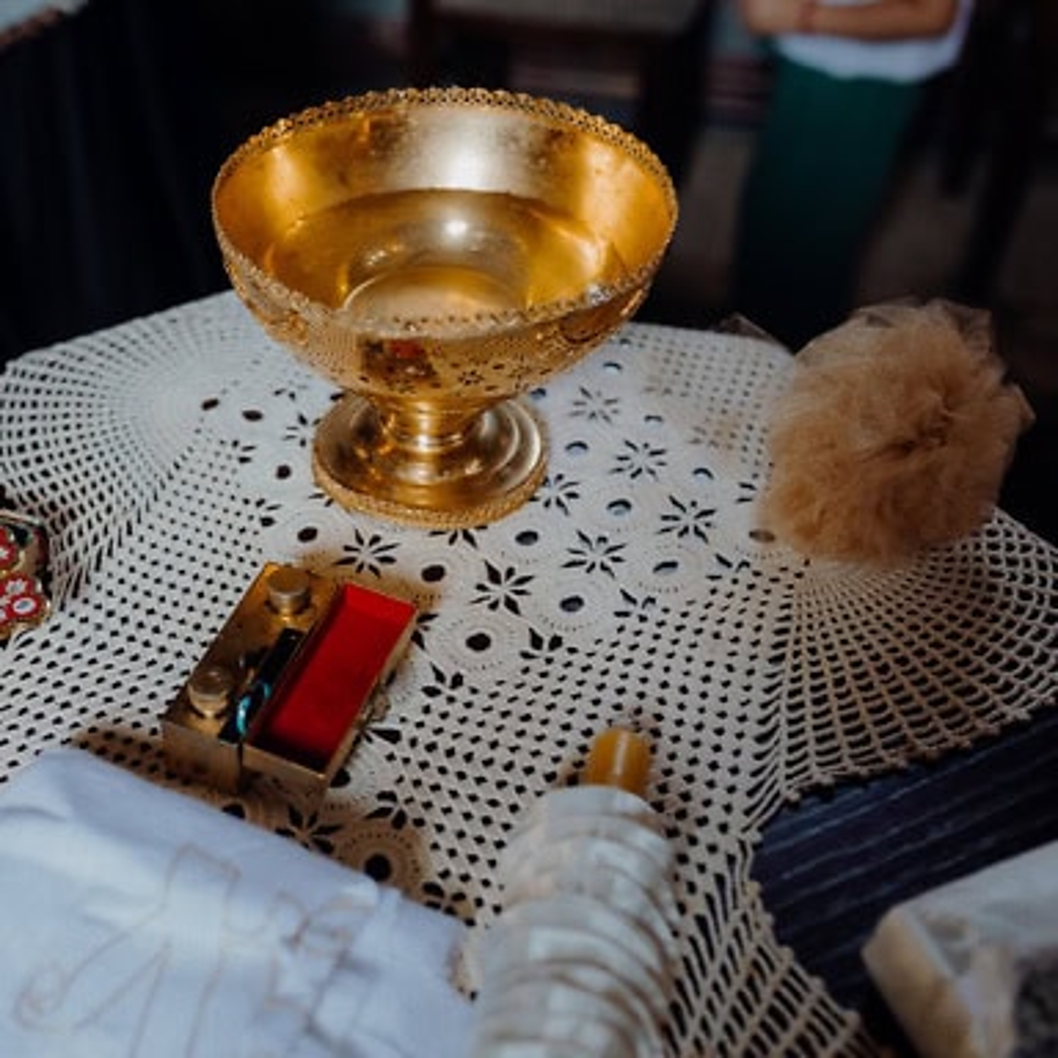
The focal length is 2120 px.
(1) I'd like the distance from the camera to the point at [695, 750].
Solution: 0.971 meters
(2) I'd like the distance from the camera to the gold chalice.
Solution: 1.103 meters
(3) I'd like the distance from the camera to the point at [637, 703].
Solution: 0.992 meters
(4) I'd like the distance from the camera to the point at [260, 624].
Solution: 0.992 meters
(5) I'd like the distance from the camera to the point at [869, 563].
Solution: 1.038 meters
